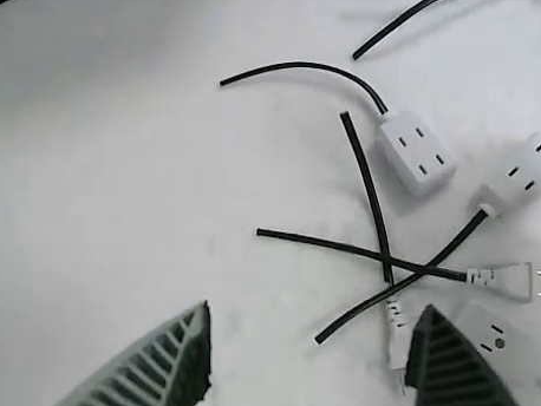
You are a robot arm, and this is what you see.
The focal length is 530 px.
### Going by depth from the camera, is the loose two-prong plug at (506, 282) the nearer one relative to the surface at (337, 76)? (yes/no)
Yes.

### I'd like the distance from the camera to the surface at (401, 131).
13 inches.

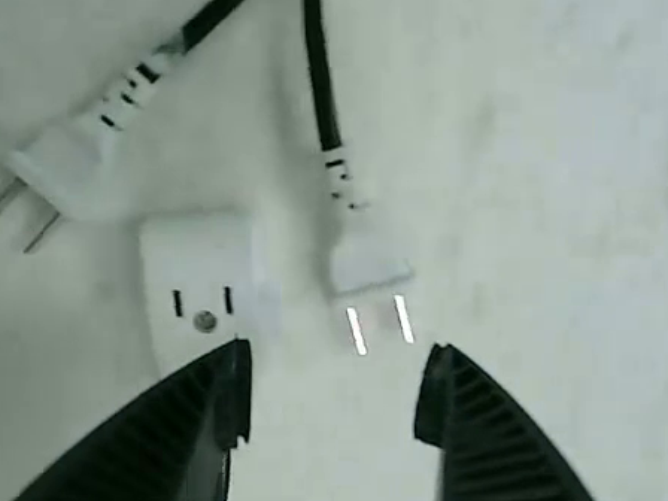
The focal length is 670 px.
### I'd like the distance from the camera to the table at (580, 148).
7 inches.

